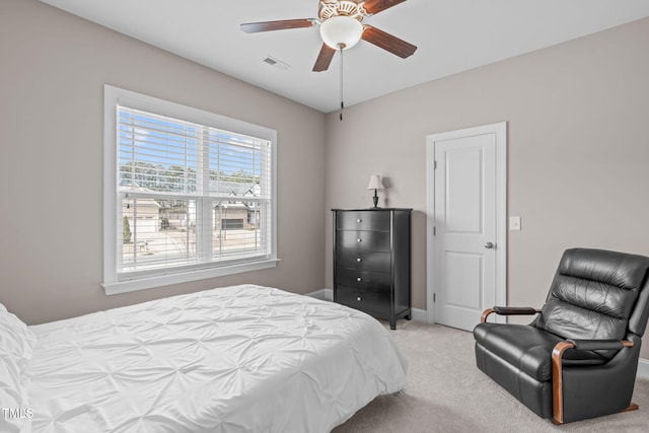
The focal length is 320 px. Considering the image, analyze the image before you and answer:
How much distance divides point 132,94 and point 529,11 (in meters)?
3.26

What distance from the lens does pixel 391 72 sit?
340cm

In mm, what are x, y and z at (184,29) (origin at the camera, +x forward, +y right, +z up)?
(2643, -1166, 1549)

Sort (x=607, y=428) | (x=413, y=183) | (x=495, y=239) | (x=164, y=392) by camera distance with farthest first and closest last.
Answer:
(x=413, y=183), (x=495, y=239), (x=607, y=428), (x=164, y=392)

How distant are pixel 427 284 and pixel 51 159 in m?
3.71

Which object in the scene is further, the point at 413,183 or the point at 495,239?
the point at 413,183

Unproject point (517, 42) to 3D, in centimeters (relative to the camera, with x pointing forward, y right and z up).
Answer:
(281, 170, 154)

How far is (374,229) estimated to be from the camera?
3660 millimetres

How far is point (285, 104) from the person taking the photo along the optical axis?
13.6 ft

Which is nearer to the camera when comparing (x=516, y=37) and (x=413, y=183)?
(x=516, y=37)

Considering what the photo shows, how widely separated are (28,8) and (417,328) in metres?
4.35

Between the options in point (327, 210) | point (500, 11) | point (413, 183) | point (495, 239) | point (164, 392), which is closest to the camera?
point (164, 392)

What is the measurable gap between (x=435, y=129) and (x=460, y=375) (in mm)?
2527

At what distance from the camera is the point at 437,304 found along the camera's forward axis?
12.1 ft

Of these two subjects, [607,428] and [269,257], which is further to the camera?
[269,257]

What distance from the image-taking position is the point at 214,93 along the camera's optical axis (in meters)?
3.37

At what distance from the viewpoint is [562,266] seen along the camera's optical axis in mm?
2508

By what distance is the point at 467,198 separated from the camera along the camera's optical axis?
341 centimetres

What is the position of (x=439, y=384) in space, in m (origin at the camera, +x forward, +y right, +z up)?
(2.35, 0.85, -1.24)

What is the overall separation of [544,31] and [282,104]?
9.13 feet

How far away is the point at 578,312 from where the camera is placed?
2271mm

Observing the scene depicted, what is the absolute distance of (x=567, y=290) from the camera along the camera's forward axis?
2.39 meters

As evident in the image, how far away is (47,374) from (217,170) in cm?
245
